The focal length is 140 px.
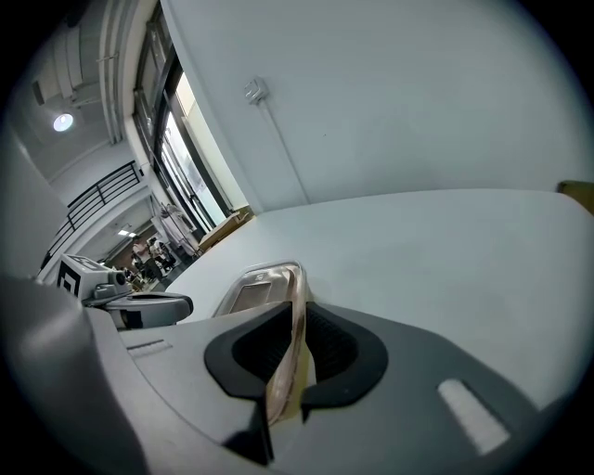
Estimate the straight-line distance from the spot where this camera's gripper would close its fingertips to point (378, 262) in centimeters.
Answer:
16.2

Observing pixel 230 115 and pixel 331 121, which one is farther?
pixel 230 115

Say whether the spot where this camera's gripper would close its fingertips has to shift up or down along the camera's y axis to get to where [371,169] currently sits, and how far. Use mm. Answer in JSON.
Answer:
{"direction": "up", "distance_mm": 262}

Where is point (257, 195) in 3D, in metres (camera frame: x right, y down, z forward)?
(-0.214, -0.215, 0.732)

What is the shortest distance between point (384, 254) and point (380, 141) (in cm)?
34.9

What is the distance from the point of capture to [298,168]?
0.528 meters

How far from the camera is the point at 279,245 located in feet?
1.229

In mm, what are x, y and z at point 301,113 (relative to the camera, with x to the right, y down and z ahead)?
(16, -417, 391)

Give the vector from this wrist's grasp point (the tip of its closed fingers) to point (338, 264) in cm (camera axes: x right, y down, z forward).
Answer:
(7.9, -0.1, 12.4)

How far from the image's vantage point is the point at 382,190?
1.339ft

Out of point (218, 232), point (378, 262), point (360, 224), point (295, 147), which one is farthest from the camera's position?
point (218, 232)

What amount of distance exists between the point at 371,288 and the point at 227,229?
0.739 m

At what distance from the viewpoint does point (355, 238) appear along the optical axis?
266 millimetres

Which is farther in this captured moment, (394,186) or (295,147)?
(295,147)

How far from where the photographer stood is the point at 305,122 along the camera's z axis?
1.330 ft

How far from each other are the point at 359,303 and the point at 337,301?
30 mm

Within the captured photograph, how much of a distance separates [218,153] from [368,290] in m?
1.629

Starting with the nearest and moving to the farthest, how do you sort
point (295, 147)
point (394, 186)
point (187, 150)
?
point (394, 186), point (295, 147), point (187, 150)

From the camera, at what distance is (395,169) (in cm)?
34.9

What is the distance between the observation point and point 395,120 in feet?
0.886

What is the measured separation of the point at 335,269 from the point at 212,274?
0.379 meters

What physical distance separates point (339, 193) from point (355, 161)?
0.130m

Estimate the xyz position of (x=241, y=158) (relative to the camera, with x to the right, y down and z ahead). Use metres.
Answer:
(-0.279, -0.389, 0.631)

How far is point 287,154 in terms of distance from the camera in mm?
514

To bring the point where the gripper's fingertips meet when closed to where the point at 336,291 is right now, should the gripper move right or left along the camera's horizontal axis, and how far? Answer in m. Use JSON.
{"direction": "right", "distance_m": 0.065}

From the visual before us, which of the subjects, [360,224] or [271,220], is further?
[271,220]

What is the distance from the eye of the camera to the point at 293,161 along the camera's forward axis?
522 millimetres
